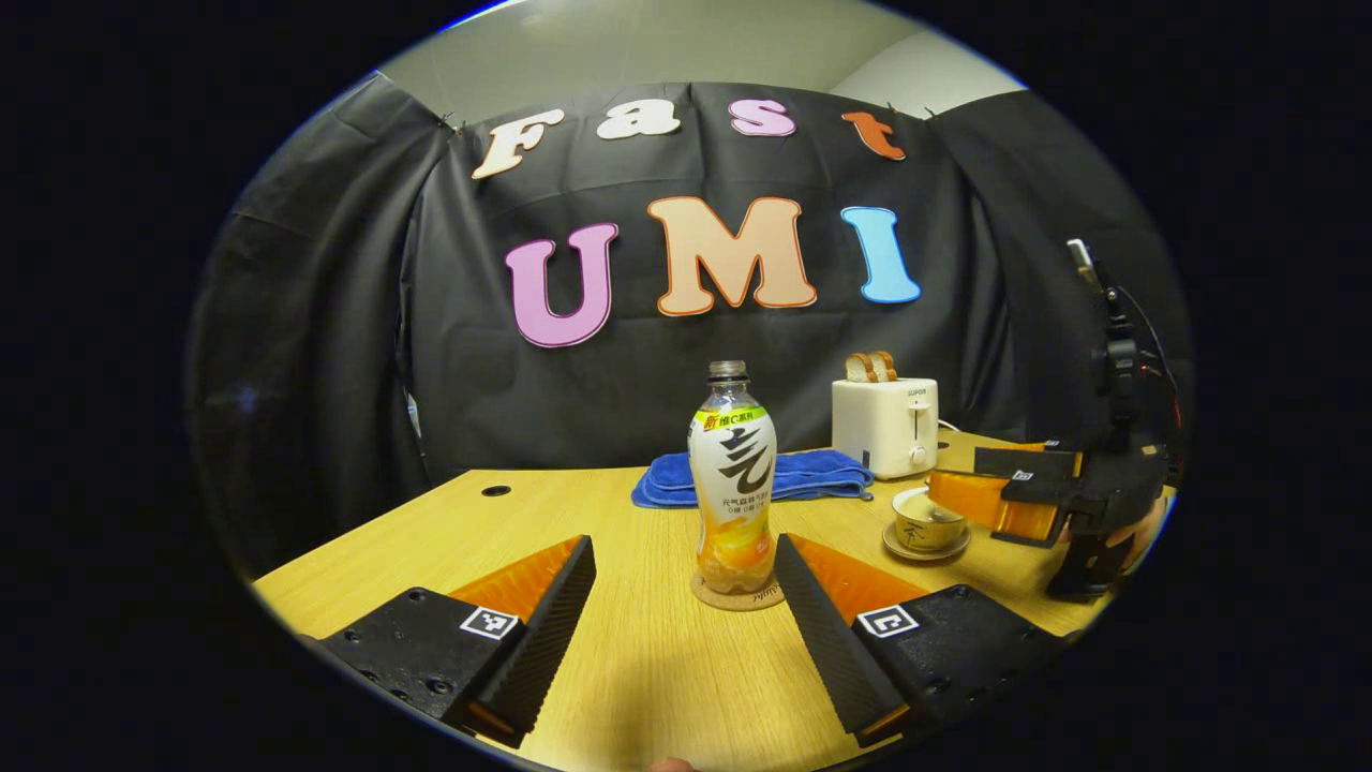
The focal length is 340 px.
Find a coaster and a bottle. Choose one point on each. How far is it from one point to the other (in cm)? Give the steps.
Coaster: pixel (764, 598), depth ≈ 21.7 cm
Bottle: pixel (731, 435), depth ≈ 20.3 cm
Gap across the image ≈ 15.6 cm
Depth gap = 21.7 − 20.3 = 1.4 cm
Distance = √(gap across the image² + depth gap²) = √(15.6² + 1.4²) = 15.7 cm
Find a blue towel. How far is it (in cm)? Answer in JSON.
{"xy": [817, 473], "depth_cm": 44.6}
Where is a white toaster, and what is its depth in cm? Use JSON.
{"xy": [883, 411], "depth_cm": 43.2}
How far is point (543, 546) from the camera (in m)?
0.332
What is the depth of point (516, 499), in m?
0.486
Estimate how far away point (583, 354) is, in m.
0.713
